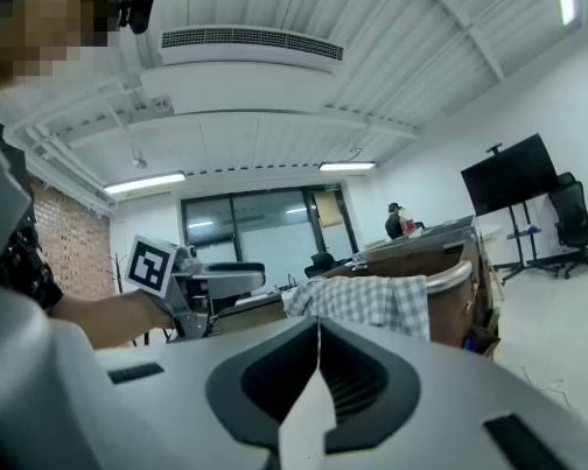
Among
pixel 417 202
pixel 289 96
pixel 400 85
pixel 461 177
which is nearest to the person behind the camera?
pixel 289 96

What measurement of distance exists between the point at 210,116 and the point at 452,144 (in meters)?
3.601

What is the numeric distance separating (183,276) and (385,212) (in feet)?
13.817

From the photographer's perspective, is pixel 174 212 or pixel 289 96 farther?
pixel 174 212

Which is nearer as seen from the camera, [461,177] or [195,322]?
[195,322]

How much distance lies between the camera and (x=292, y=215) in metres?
3.764

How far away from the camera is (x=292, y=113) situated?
1.805 metres

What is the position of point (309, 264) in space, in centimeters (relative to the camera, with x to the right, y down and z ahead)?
(32.5, 62.1, 369.8)

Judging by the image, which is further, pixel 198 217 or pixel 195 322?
pixel 198 217

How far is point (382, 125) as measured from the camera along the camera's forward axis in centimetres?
224.9

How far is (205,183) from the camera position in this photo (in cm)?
300.5

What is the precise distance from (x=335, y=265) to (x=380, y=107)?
2377mm

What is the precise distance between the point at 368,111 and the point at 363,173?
6.074ft

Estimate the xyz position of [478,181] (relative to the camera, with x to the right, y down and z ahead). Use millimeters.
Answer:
(2493, -719, 1557)

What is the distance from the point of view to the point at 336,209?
3.927 m

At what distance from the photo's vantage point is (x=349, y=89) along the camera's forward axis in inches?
67.04

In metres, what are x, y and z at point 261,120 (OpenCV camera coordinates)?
(-0.459, -1.489, 2.067)

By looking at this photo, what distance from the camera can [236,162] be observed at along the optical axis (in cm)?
292.0

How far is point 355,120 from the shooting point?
2.095m

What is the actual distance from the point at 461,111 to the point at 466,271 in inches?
140.51

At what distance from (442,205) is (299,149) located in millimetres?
2804

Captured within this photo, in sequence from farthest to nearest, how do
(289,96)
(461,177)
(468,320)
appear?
(461,177) → (289,96) → (468,320)

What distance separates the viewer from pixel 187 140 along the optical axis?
6.824ft
